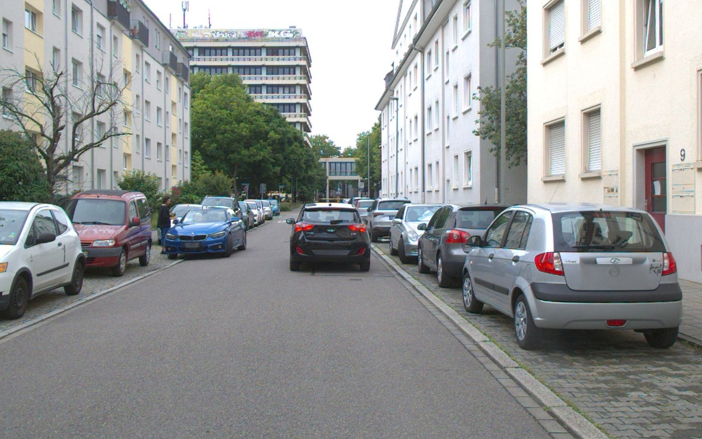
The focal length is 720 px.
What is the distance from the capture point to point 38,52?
33.4 metres

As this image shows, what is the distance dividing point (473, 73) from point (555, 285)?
2279cm

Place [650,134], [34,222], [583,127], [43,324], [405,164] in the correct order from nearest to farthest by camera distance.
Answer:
[43,324] < [34,222] < [650,134] < [583,127] < [405,164]

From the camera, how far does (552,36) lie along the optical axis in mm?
19763

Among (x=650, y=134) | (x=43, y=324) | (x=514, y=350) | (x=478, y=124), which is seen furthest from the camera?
(x=478, y=124)

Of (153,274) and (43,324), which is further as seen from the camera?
(153,274)

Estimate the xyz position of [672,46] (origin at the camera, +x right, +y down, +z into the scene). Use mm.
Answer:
(5729, -2944, 12774)

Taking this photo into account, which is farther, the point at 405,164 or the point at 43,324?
the point at 405,164

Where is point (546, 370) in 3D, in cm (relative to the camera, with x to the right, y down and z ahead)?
(180, 132, 667)

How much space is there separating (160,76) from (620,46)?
50012 millimetres

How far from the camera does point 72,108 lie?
125ft

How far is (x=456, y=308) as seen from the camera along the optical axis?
1027cm

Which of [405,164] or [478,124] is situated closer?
[478,124]

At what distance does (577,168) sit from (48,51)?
27320 millimetres

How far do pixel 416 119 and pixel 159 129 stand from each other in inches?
929

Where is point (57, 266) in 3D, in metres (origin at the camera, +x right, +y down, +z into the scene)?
(-4.56, 0.69, 11.19)

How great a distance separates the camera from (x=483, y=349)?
7.65 m

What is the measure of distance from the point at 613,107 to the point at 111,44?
37.1m

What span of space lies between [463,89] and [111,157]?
79.4ft

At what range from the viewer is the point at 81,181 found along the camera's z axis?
3984 cm

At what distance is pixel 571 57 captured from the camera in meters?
17.8

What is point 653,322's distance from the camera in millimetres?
7153

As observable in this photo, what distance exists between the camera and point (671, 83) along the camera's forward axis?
1298cm
